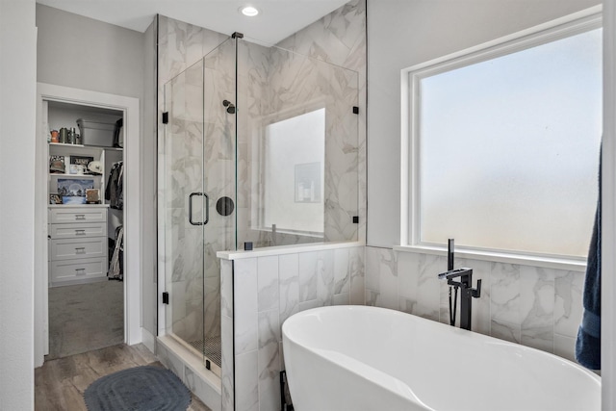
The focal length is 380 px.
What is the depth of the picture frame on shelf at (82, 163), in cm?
559.4
